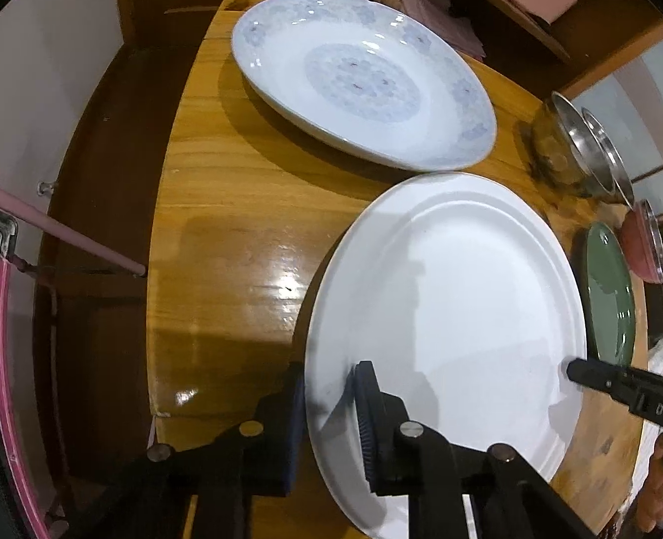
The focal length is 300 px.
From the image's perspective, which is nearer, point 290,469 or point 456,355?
point 290,469

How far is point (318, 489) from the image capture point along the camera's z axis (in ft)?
0.397

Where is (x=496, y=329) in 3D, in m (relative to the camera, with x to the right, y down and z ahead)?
(0.102, 0.035, 0.164)

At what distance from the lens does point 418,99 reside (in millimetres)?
189

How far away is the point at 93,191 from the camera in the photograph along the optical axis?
0.701 m

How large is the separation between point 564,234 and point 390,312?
0.749 feet

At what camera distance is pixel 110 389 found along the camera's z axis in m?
0.599

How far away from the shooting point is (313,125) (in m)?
0.134

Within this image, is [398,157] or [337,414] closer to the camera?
[337,414]

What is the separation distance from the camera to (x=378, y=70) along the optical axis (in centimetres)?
19.0

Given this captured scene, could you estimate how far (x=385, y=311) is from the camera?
14.2cm

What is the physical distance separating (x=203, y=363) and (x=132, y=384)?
73.4 cm

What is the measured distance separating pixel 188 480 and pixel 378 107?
0.698 ft

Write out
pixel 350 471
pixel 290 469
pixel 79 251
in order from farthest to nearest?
1. pixel 79 251
2. pixel 350 471
3. pixel 290 469

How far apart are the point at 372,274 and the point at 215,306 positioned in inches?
2.88

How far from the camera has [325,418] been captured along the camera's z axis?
0.371 ft

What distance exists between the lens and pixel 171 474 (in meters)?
0.061

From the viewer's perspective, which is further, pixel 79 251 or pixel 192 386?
pixel 79 251

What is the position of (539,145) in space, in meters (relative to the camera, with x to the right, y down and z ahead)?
(0.192, -0.119, 0.215)

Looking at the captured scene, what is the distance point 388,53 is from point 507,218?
15.8 centimetres

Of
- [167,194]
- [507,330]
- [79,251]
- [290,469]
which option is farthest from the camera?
[79,251]

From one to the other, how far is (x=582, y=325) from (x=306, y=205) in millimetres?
225

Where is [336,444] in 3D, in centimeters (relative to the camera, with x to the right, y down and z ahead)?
(0.2, 7.3, 11.2)
